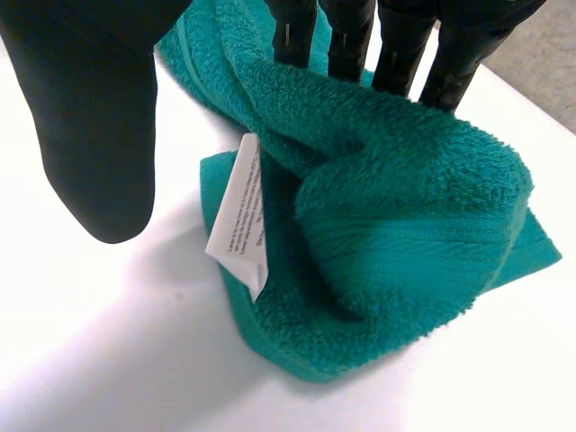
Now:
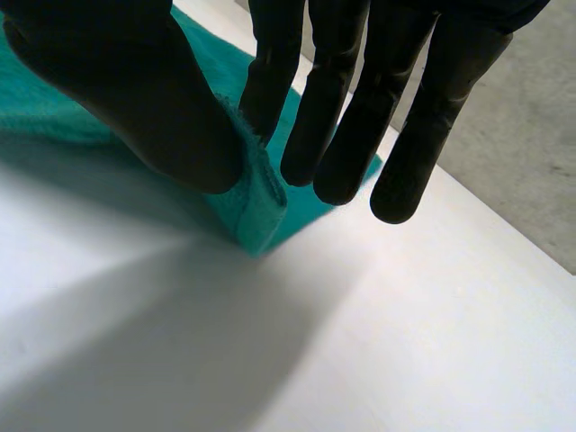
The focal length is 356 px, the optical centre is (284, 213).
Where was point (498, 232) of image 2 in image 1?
out of view
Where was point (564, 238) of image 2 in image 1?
out of view
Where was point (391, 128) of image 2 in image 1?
[533, 105]
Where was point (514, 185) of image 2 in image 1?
out of view
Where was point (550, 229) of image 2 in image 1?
out of view
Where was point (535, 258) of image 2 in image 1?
out of view
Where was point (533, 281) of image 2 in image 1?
out of view
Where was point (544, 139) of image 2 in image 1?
out of view
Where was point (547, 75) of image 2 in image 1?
out of view
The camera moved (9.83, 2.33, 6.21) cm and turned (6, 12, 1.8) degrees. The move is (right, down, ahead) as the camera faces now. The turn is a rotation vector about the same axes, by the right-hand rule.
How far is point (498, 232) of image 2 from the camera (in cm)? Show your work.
Same point in image 1: out of view, so can't triangulate
Estimated depth ≈ 51.4 cm
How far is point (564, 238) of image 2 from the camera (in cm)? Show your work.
Same point in image 1: out of view, so can't triangulate
Estimated depth ≈ 56.4 cm
